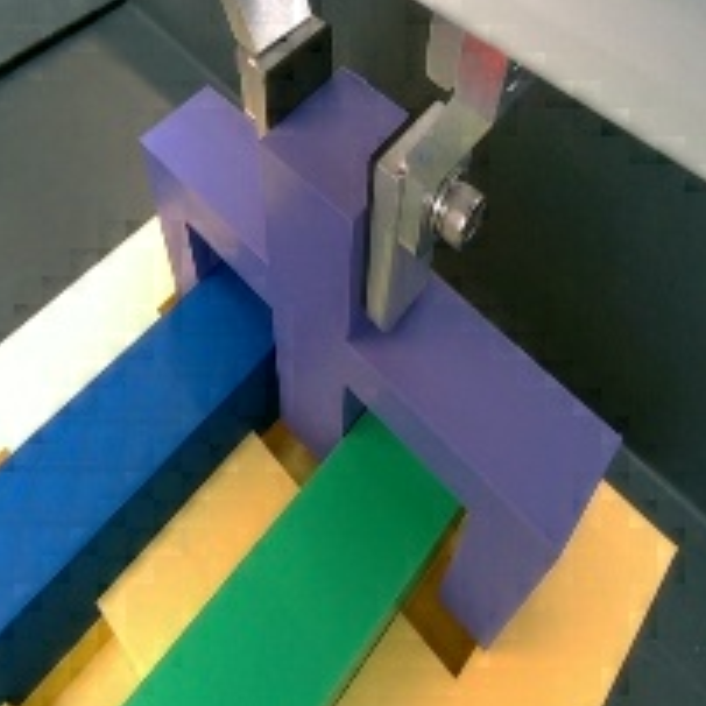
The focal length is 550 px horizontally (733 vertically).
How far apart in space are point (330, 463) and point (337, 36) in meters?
0.20

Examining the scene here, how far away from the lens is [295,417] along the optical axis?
199mm

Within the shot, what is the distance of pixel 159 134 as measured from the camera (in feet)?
0.60

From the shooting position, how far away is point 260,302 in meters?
0.20

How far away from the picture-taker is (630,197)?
9.26 inches

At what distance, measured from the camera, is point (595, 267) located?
0.836 feet

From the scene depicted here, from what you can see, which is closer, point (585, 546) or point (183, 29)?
point (585, 546)

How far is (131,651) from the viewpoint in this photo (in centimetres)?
16.8

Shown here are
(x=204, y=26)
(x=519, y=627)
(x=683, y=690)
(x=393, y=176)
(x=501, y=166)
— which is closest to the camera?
(x=393, y=176)

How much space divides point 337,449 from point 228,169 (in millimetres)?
77

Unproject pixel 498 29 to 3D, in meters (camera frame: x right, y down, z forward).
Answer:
(0.019, -0.032, 0.074)

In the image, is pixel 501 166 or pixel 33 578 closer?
pixel 33 578

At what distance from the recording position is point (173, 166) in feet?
0.58

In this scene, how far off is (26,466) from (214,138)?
0.10 metres

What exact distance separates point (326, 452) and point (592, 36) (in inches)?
5.79

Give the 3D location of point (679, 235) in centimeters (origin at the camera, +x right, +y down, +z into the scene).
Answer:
(13.0, -3.5, 22.7)

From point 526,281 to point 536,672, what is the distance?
15.1 cm

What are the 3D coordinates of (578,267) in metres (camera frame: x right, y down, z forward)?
(0.104, -0.030, 0.260)

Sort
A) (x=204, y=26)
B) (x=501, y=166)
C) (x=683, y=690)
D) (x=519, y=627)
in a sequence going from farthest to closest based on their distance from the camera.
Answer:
(x=204, y=26), (x=501, y=166), (x=683, y=690), (x=519, y=627)

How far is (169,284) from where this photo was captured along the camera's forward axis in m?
0.23

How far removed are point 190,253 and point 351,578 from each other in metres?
0.10

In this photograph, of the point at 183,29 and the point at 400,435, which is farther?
the point at 183,29

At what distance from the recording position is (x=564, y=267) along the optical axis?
0.869 ft
